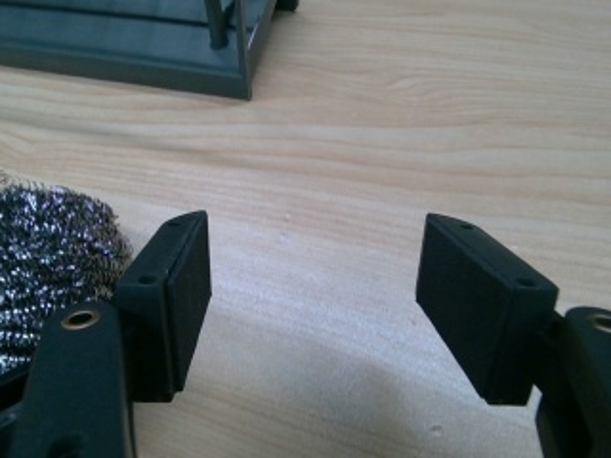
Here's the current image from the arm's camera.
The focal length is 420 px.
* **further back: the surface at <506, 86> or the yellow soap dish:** No yellow soap dish in this image
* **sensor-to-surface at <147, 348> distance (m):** 0.069
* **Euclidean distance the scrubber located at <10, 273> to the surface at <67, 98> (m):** 0.153
